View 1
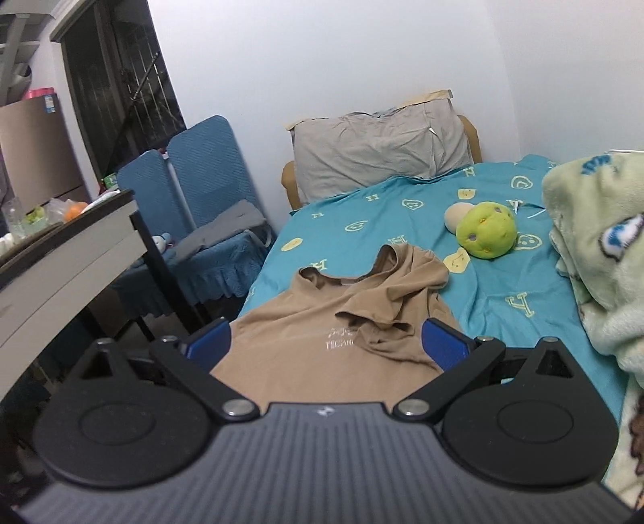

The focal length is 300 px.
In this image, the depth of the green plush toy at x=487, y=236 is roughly 51 centimetres.
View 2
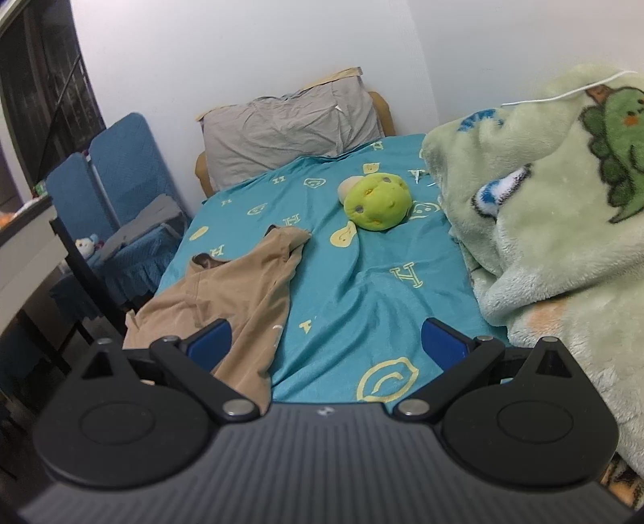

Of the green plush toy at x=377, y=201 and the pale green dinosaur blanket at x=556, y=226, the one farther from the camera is the green plush toy.
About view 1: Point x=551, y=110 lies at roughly 78 centimetres from the camera.
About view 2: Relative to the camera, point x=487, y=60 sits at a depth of 69 centimetres.
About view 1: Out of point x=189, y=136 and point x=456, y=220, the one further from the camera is point x=189, y=136.
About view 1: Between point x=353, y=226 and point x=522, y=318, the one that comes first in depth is point x=522, y=318.
